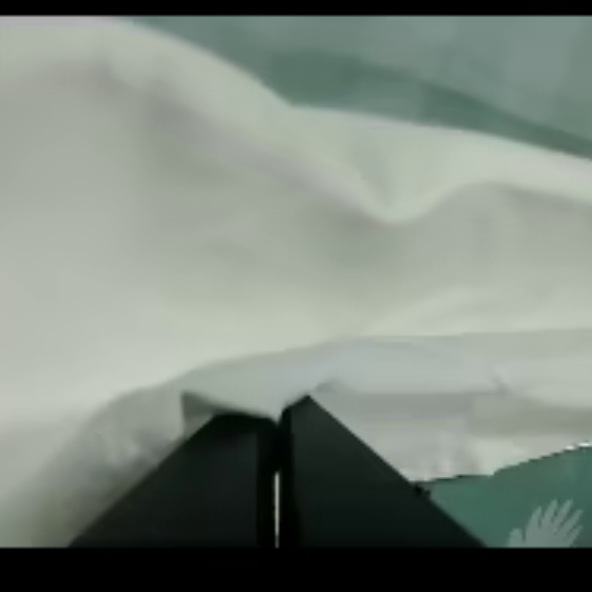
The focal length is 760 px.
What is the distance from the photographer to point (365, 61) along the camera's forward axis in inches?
11.00

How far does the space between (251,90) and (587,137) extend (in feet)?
0.668

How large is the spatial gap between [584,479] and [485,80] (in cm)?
31.5

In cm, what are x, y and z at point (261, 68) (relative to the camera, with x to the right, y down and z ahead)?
(-1.2, -7.6, 25.4)

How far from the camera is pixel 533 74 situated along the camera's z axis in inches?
13.34

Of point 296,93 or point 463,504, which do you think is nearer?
point 296,93

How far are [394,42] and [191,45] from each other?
8.8 centimetres

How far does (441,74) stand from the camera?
30.5 cm

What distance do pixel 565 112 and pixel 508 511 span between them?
0.803 feet

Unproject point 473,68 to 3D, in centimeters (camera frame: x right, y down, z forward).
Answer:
(7.3, -9.4, 31.4)

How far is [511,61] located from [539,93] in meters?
0.026

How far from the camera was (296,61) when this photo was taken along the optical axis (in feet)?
0.857

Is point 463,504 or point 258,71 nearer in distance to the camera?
point 258,71

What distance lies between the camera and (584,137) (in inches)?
14.94

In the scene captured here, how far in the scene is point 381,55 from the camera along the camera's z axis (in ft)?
0.928

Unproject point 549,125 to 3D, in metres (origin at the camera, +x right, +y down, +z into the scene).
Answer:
(0.119, -0.080, 0.359)

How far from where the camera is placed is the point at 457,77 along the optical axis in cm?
31.1

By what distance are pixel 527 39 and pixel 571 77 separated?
41 millimetres

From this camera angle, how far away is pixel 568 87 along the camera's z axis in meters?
0.357

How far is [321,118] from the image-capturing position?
27.9 cm
